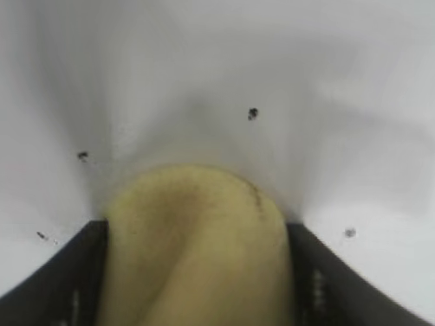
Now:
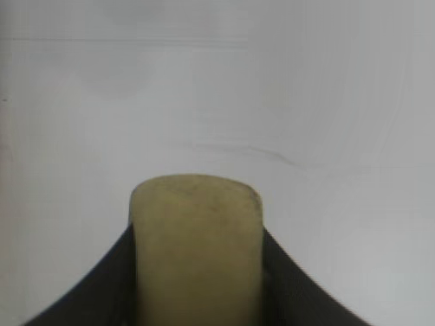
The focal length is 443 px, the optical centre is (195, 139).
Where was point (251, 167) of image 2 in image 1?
out of view
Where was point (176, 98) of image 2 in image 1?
out of view
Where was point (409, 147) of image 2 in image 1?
out of view
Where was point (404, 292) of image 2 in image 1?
out of view
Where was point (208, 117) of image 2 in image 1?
out of view
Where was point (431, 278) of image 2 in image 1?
out of view
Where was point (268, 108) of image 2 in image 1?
out of view
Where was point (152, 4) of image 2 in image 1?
out of view
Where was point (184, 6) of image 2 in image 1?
out of view
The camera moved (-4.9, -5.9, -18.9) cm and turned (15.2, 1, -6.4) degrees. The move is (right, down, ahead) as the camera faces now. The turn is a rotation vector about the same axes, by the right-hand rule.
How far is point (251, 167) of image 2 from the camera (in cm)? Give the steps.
In image 1: out of view, so can't triangulate
Estimated depth ≈ 29.5 cm
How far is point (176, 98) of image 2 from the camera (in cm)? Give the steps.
In image 1: out of view, so can't triangulate
Estimated depth ≈ 29.6 cm
